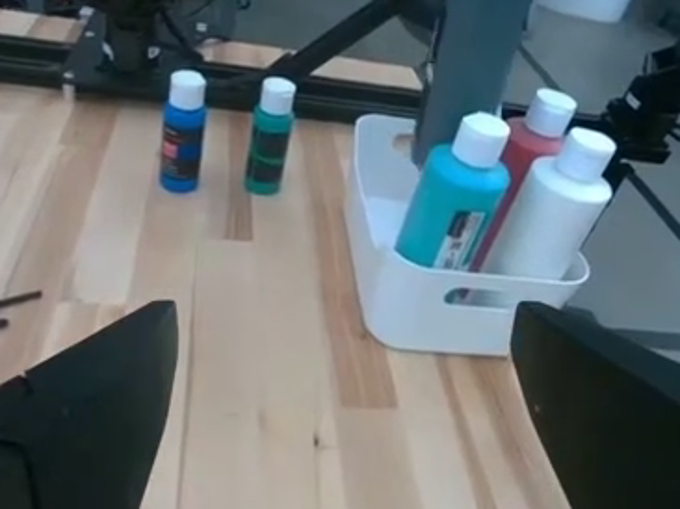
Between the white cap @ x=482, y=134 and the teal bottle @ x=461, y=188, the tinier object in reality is the white cap.
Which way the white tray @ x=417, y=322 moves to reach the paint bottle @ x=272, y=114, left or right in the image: left.
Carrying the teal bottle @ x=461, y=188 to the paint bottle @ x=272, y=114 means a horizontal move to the left in the frame.
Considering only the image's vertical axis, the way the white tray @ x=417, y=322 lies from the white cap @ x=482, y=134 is down.
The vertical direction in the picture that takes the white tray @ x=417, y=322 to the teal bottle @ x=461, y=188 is up.
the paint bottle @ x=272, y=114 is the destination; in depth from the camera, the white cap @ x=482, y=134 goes farther
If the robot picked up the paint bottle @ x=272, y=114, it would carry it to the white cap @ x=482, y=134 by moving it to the right in the frame.
